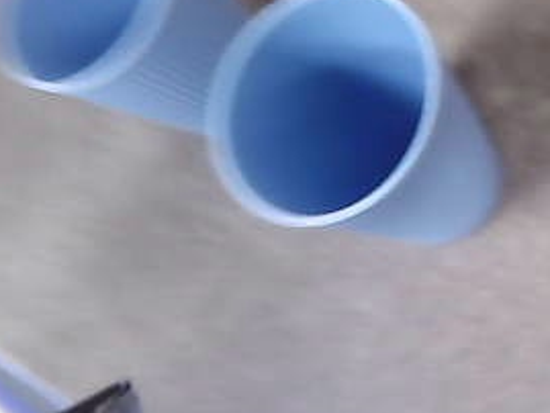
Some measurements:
**Question:** distance from camera to the point at (348, 356)?
**Answer:** ~391 mm.

**Question:** From where this photo was taken, how far away is the point at (162, 180)?
**Answer:** ~468 mm.

**Question:** In this picture, how far from the camera is the point at (326, 371)?
**Answer:** ~395 mm.

**Question:** What depth does the camera see the point at (281, 95) at?
**Answer:** ~341 mm.

**Question:** Between the point at (197, 309) and the point at (281, 95), what's the distance?
**Answer:** ~136 mm.

**Question:** Does the point at (332, 311) appear closer to the camera than the point at (432, 93) in this picture? (yes/no)
**Answer:** No.

**Question:** What's the depth to the point at (197, 309)?
**Answer:** ~437 mm.

